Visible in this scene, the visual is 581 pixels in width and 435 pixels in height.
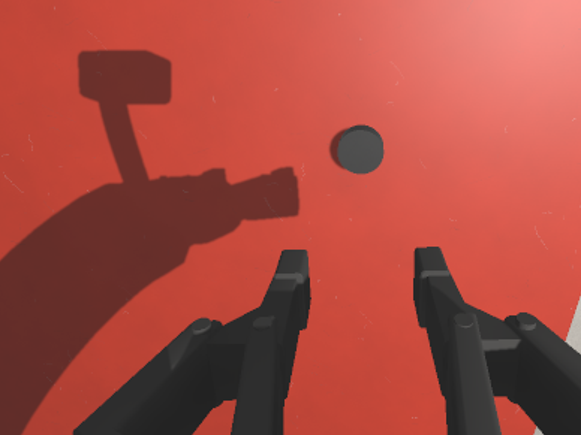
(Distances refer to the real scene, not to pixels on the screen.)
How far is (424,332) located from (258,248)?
15.6 cm

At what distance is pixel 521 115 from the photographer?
0.843 ft

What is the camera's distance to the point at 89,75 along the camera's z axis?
305 mm

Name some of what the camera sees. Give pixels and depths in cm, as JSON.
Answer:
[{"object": "cap", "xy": [360, 150], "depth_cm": 27.5}]

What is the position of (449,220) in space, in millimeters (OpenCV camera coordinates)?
(121, 2, 301)

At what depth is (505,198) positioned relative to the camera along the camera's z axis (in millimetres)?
285

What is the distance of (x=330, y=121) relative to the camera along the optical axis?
0.938 feet

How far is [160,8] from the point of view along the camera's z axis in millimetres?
274

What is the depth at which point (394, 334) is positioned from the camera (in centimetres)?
35.7

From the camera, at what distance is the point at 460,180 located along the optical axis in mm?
286

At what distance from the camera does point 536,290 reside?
1.030ft

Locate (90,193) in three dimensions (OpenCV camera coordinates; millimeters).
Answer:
(-151, -21, 350)
